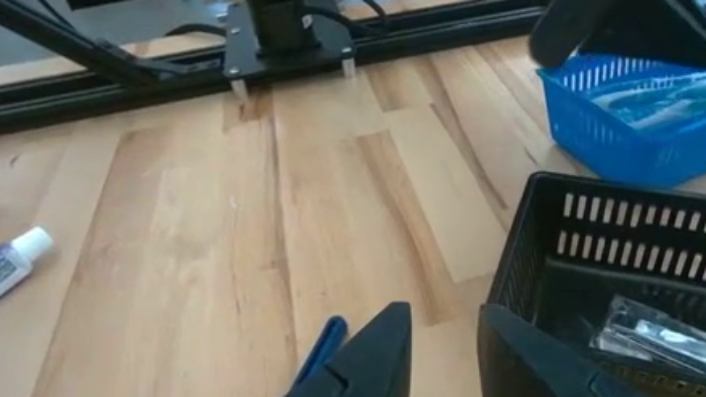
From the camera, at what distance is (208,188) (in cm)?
40.5

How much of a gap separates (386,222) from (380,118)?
13.6cm

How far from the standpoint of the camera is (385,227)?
340 millimetres

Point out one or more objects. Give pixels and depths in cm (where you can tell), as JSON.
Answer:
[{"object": "blue razor", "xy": [320, 347]}, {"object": "black bin", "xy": [666, 264], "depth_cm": 26.2}]

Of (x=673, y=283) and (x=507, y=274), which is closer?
(x=507, y=274)

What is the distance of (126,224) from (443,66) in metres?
0.313

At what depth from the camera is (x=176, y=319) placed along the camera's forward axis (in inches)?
12.06

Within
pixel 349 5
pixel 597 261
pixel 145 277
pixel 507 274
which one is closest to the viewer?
pixel 507 274

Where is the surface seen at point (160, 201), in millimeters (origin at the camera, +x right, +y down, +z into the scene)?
(-141, 3, 401)

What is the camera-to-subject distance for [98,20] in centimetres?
79.1

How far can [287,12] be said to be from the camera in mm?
506

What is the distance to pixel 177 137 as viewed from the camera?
47.5 cm

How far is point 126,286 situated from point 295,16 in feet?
0.979

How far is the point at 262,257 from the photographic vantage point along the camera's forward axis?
336mm

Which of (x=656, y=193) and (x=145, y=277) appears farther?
(x=145, y=277)

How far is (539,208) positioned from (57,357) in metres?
0.276

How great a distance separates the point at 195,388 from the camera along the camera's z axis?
0.266 meters

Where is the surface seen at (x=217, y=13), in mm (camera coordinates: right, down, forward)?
(-177, -245, 735)
